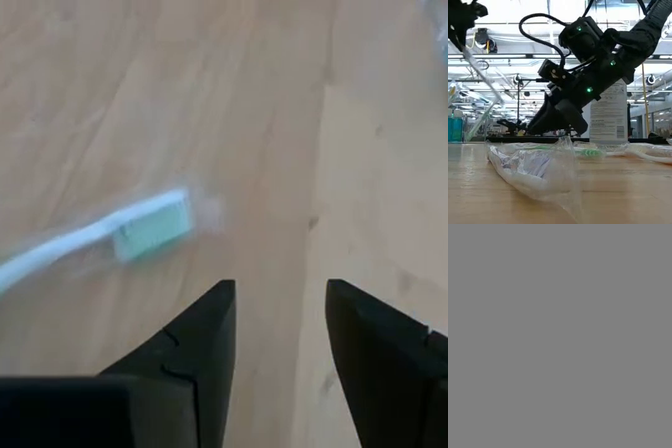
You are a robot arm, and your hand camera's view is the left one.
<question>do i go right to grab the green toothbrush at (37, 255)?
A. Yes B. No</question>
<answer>B</answer>
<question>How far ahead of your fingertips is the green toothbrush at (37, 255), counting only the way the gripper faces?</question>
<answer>1.3 cm.</answer>
